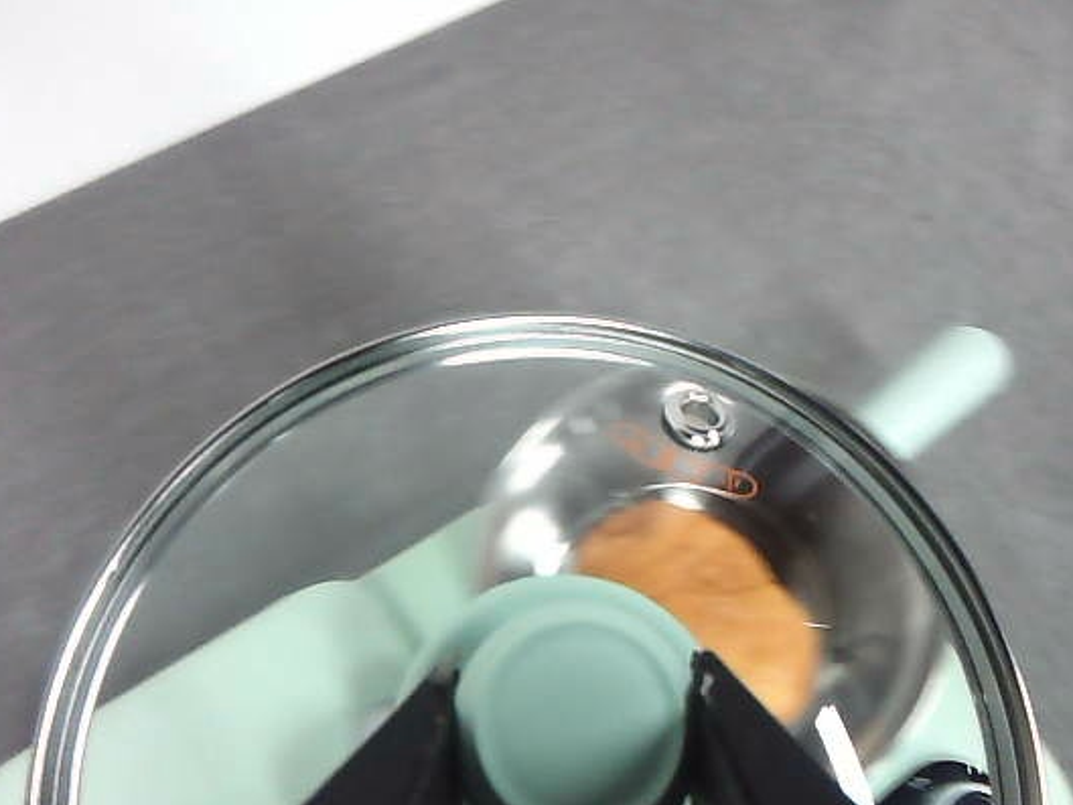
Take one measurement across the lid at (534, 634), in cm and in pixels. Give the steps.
Physical span ~ 15.1 cm
Edge pixels: (74, 629), (1000, 640)
Apparent span = sqrt((1000 - 74)**2 + (640 - 629)**2) = 926 px
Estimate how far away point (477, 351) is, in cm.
16.6
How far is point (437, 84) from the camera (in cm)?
57.2
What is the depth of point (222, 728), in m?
0.326
